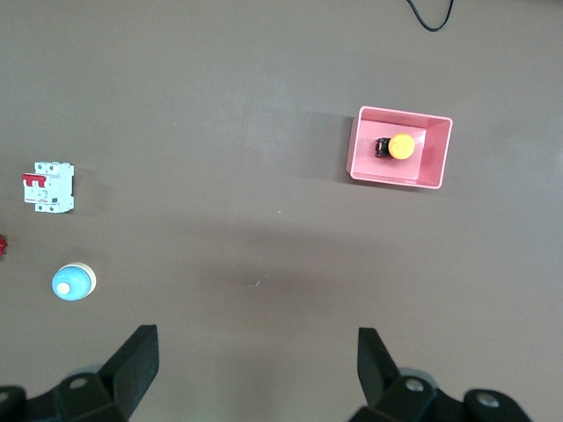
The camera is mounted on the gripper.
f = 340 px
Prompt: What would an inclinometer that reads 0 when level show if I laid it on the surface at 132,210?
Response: About 0 deg

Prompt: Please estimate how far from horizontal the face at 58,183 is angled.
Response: About 83 deg

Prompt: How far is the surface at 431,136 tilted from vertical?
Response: About 7 deg

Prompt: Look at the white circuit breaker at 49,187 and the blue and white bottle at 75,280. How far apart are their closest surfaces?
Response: About 0.090 m

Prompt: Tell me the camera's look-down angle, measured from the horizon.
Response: About 82 deg

